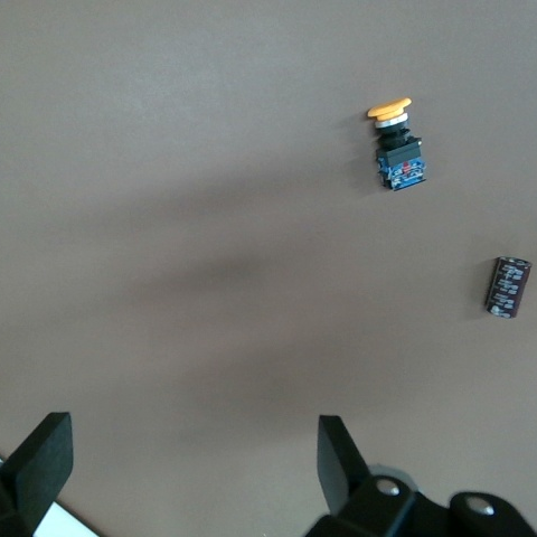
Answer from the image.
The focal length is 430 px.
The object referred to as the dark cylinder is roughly 2.6 inches long.
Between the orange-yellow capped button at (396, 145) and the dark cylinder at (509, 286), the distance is 7.9 inches.
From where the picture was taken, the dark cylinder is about 18.0 inches away.
